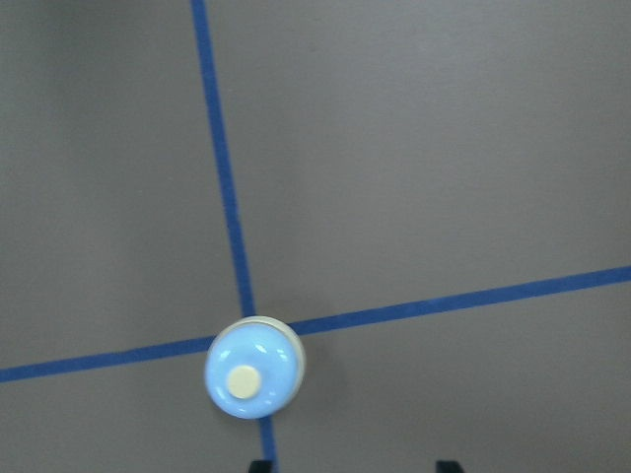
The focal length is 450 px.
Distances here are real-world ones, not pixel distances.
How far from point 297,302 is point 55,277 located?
17.6 centimetres

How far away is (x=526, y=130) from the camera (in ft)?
0.97

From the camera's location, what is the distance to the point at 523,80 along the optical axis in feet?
0.97

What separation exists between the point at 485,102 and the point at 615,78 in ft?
0.27

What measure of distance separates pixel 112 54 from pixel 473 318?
30.9cm

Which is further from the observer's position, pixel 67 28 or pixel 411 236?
pixel 67 28

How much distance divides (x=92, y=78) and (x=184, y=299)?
171mm

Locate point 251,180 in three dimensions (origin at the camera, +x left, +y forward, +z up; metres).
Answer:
(0.044, 0.314, 0.037)

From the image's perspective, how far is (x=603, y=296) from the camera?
29.3 centimetres

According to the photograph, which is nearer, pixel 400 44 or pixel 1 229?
pixel 400 44

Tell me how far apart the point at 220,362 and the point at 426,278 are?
143 mm

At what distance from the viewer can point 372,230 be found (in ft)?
1.00

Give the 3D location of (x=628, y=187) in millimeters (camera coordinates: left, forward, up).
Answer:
(-201, 292, 30)

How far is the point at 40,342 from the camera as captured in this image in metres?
0.33

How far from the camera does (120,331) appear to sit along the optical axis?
324mm

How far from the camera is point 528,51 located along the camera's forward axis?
0.30 m

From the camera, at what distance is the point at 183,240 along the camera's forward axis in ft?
1.04

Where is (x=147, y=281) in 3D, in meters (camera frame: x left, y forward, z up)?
(0.119, 0.321, -0.033)

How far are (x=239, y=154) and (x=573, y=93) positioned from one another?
0.22 metres

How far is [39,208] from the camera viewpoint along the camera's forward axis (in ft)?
1.08
